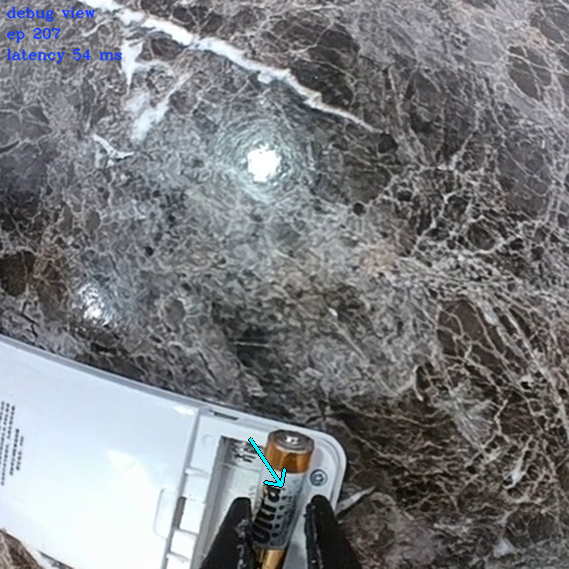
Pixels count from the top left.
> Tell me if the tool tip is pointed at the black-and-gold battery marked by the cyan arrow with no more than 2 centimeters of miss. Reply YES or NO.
YES
